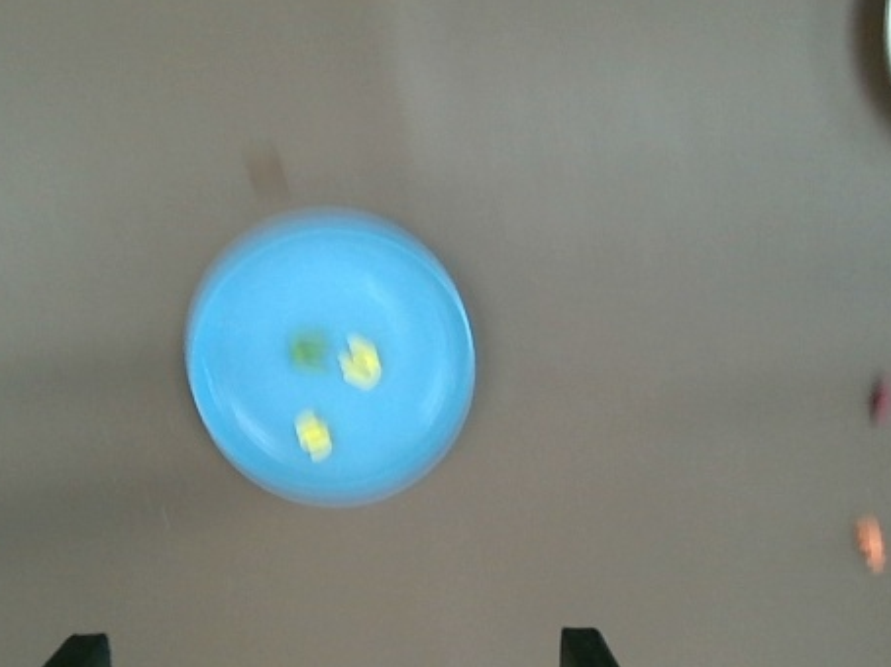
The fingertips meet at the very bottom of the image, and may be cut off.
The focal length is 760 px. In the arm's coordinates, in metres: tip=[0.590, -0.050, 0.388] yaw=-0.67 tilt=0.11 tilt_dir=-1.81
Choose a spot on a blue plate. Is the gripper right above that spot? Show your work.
Blue plate: at (328, 328)
Spot straight below the gripper: (350, 349)
Gap right in the image ~ -0.015 m
Gap up in the image ~ 0.015 m
Image right, in the arm's axes = (cos(yaw), sin(yaw)) = (cos(-0.67), sin(-0.67)) = (0.784, -0.621)
Image up, in the arm's axes = (-sin(yaw), cos(yaw)) = (0.621, 0.784)
Move = gap right * image right + gap up * image up = -0.015 * (0.784, -0.621) + 0.015 * (0.621, 0.784) = (-0.002, 0.021) m
Target = tip + move = (0.590, -0.050) + (-0.002, 0.021) = (0.588, -0.029) m
Length of the move = sqrt((-0.002)**2 + 0.021**2) = 0.021 m
Lined up (within 0.02 m)? 0.021 >= 0.02, so no
